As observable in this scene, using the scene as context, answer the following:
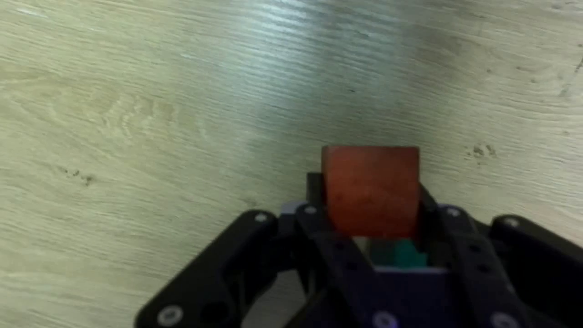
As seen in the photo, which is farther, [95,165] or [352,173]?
[95,165]

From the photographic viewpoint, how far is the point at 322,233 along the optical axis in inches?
4.17

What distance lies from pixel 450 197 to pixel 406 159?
152mm

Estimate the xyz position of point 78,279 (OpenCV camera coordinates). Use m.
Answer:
(-0.167, 0.089, 0.261)

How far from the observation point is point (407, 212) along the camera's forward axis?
13.9cm

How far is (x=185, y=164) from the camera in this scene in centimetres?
26.0

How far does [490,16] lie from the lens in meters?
0.26

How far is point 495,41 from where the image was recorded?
26.1cm

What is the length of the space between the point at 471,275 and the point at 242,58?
0.22m

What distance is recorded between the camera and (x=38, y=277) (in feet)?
0.85

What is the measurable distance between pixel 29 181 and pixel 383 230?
0.875 ft

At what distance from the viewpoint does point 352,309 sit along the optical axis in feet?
0.24

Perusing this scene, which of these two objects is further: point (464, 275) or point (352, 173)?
point (352, 173)

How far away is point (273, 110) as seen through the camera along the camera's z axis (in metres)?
0.26

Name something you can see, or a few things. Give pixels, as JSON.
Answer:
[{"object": "green block", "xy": [409, 253]}]

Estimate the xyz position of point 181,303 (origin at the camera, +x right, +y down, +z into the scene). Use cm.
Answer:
(-2.7, 3.3, 8.1)

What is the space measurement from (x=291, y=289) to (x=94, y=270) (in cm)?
15.5

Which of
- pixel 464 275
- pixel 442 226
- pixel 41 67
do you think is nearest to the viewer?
pixel 464 275
